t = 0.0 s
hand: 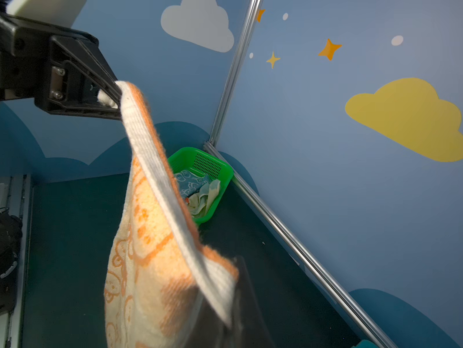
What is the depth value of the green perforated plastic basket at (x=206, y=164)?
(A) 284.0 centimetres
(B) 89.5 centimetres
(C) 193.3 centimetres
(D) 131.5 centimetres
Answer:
(B)
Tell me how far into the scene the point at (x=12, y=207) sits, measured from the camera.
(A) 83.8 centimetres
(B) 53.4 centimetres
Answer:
(B)
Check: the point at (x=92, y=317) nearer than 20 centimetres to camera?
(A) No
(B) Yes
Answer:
(A)
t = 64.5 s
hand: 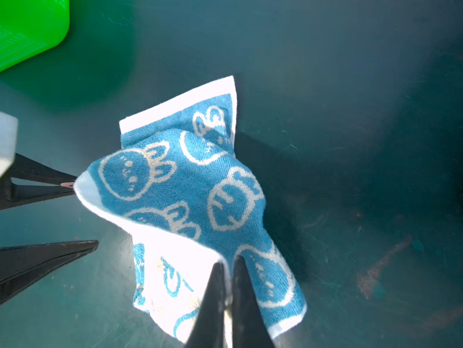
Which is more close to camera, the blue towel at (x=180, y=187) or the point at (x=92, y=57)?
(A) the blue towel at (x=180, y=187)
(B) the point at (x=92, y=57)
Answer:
(A)
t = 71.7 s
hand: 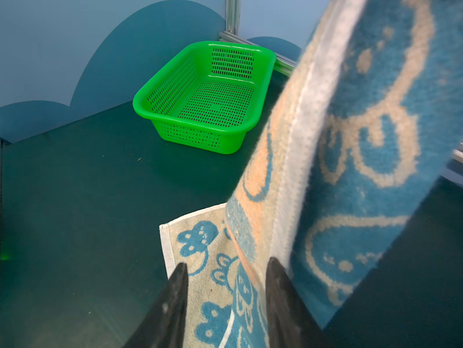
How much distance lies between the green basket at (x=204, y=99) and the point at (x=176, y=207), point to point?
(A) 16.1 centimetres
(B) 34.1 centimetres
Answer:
(B)
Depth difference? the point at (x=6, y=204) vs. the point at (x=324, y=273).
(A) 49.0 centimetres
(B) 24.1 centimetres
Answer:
(B)
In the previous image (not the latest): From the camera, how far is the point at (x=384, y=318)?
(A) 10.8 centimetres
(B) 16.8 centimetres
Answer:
(B)
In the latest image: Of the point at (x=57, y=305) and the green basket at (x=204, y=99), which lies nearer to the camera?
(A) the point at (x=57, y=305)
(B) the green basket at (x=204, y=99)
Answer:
(A)
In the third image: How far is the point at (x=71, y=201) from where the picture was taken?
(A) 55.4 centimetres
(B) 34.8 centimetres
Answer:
(B)
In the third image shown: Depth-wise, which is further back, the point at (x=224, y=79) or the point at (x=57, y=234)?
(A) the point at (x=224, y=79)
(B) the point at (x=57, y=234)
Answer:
(A)
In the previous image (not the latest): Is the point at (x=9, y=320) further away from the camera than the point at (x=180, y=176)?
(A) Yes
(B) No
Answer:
(A)
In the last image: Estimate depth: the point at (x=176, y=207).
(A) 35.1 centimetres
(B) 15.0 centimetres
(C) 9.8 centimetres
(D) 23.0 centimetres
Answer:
(A)
